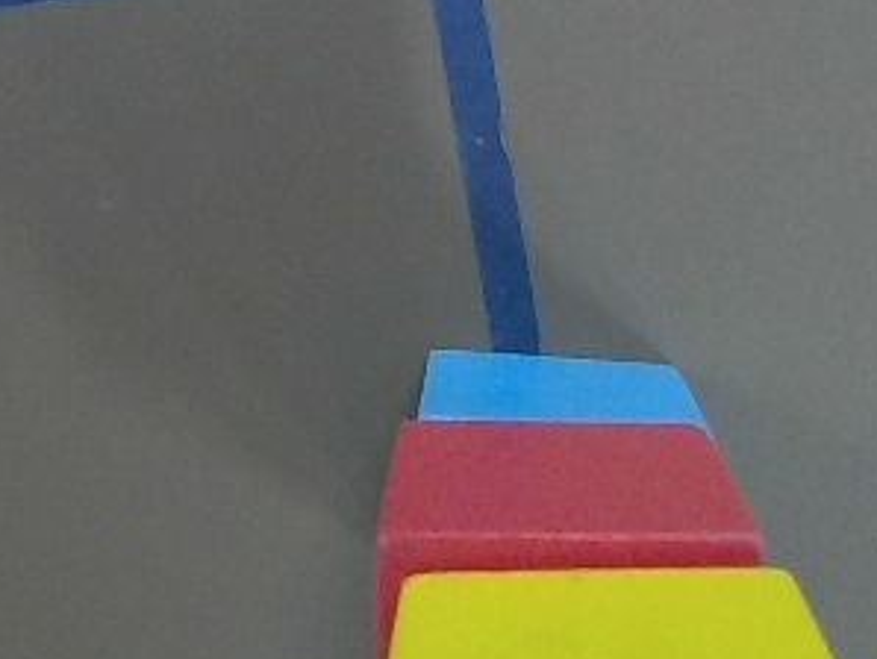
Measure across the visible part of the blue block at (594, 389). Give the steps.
Real size ≈ 5.0 cm
Opposite edges: (425, 384), (690, 393)
Size in the image = sqrt((690 - 425)^2 + (393 - 384)^2) = 265 px
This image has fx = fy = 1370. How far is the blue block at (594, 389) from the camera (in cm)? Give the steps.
Depth = focal length * real size / size in the image = 1370 * 5.0 / 265 = 25.8 cm
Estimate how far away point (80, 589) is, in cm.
28.1
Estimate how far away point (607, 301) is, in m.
0.276
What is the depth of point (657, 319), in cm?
27.6
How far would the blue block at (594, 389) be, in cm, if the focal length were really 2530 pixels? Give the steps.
Depth = focal length * real size / size in the image = 2530 * 5.0 / 265 = 47.7 cm
